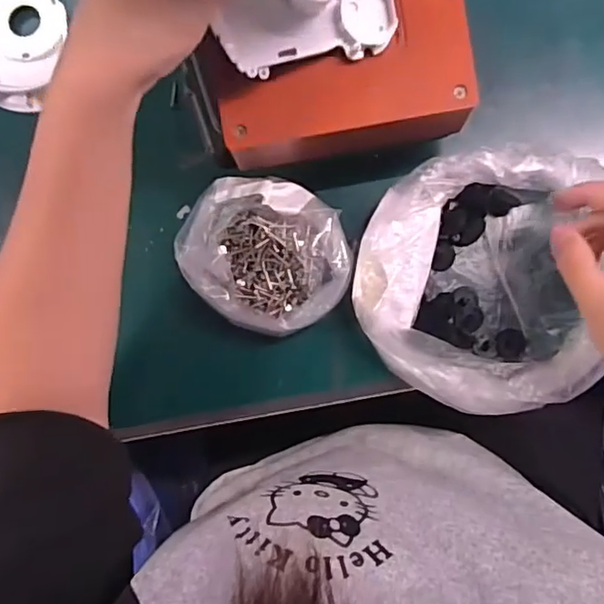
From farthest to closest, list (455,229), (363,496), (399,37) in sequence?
(455,229) → (399,37) → (363,496)

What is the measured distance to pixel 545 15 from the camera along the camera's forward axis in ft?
1.362

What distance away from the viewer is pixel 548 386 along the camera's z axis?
36.9cm

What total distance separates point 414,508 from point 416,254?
16.1cm

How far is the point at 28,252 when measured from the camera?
29.7cm

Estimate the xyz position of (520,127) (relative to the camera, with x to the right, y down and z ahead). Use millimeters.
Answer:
(163, -128, 430)

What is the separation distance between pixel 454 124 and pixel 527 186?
6.3 cm

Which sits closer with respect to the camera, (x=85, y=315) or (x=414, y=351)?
(x=85, y=315)

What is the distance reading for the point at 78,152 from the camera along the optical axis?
0.289 meters

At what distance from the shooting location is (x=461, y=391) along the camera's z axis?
0.378 metres

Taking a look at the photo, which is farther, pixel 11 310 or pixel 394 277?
pixel 394 277

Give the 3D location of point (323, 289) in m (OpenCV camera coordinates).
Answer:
(0.015, -0.007, 0.384)

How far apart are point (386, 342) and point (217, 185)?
0.512 ft

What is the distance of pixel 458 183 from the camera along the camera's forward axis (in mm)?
377

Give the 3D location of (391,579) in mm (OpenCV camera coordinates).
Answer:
(44, 136, 262)

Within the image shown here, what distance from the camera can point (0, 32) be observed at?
1.392ft

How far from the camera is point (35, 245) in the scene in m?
0.296

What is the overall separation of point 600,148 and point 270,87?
0.242 meters

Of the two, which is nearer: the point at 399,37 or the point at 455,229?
the point at 399,37

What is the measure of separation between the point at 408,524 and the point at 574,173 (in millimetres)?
247

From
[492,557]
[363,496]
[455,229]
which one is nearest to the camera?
[492,557]

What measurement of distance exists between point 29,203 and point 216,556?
19.8 cm

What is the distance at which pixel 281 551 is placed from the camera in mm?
270
